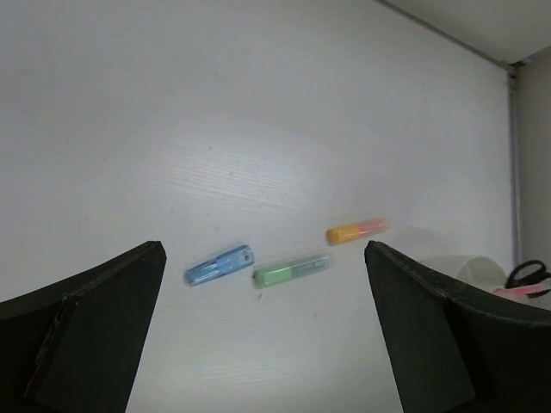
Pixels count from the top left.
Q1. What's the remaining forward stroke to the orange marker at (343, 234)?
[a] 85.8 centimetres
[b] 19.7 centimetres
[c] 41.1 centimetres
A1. b

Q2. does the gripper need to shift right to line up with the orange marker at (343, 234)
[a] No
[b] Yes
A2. b

